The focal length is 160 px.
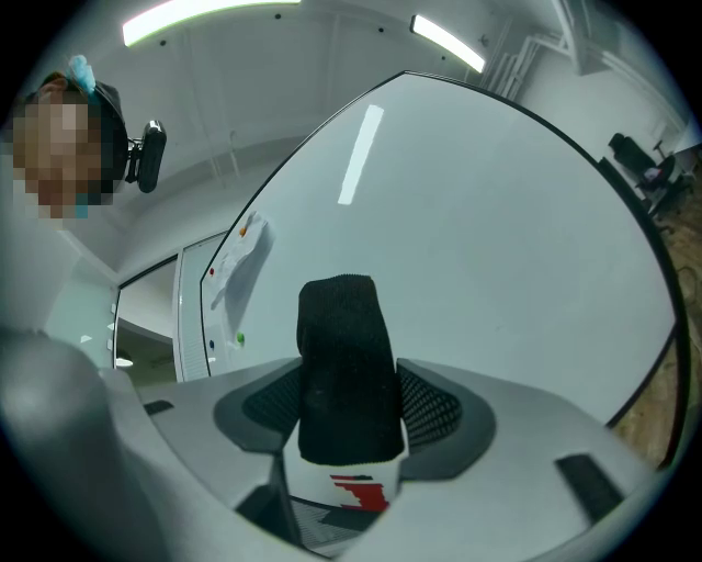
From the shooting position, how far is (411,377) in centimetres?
8.0

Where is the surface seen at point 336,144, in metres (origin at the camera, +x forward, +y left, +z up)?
(0.338, 0.035, 0.332)

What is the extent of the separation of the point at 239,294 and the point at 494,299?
0.549 metres

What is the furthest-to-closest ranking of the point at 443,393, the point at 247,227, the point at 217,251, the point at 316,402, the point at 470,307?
the point at 217,251
the point at 247,227
the point at 470,307
the point at 316,402
the point at 443,393

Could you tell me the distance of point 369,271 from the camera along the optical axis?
0.236m

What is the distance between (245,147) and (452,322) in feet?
7.514

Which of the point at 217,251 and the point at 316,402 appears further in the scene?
the point at 217,251

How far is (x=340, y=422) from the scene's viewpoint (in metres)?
0.077

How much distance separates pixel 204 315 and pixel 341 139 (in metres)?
0.819

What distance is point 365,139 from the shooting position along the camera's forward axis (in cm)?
29.4

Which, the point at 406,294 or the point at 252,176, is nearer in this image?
the point at 406,294

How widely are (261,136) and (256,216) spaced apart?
1.766 m

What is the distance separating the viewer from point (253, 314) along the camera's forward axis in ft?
1.202

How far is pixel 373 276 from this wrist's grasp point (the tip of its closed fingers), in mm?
143

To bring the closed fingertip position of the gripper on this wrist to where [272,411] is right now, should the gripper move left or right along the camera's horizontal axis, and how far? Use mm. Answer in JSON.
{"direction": "left", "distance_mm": 31}

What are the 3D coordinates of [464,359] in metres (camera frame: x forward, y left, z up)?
(0.157, -0.131, -0.092)

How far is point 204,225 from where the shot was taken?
117.4 cm

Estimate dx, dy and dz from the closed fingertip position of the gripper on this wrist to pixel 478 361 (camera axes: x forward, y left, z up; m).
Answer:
(0.042, -0.153, -0.040)

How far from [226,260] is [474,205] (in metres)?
0.666

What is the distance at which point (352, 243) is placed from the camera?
10.20 inches

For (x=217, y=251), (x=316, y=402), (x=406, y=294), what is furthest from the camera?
(x=217, y=251)

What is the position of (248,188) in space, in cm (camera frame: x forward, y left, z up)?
(149.1, 110.3, 99.2)

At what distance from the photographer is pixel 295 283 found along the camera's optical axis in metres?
0.307

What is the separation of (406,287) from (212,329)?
0.688 metres

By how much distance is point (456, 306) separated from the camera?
17.3 cm

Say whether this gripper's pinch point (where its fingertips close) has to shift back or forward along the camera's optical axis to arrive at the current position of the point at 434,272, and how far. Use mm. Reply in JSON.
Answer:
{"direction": "forward", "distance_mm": 86}

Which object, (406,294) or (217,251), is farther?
(217,251)
